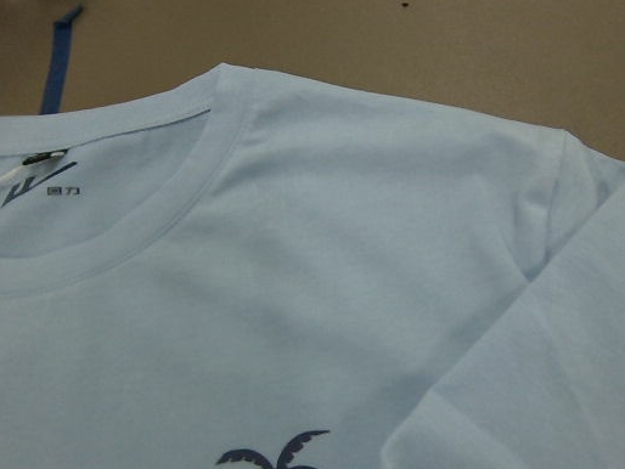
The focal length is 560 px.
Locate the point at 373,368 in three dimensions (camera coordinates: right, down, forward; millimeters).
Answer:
(23, 50, 210)

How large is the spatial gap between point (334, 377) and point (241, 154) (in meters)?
0.112

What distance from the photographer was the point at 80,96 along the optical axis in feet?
0.961

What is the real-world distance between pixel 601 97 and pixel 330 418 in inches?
7.40

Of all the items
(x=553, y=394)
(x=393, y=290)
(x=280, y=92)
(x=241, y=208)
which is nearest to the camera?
(x=553, y=394)

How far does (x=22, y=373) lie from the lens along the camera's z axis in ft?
0.744

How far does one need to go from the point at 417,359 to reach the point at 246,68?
16.9 centimetres

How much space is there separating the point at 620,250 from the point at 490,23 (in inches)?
5.30

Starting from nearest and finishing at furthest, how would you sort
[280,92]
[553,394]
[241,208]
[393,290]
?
[553,394] → [393,290] → [241,208] → [280,92]

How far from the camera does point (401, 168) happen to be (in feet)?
0.816

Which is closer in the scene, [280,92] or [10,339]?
[10,339]

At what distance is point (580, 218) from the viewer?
0.227m

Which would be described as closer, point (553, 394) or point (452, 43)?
point (553, 394)

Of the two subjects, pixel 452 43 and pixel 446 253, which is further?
pixel 452 43

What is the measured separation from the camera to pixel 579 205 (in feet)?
0.752

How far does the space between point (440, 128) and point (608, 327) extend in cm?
11.1

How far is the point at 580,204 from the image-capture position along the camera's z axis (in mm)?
229

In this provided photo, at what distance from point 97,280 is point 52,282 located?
0.020 meters

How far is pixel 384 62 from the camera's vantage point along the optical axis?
0.278 m

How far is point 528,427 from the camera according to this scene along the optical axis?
7.59 inches

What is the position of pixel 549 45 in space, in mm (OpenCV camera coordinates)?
(116, -93, 270)

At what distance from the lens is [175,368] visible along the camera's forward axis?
22.0cm

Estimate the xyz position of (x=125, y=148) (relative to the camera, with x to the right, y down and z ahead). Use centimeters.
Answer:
(-8.9, -4.1, 27.3)
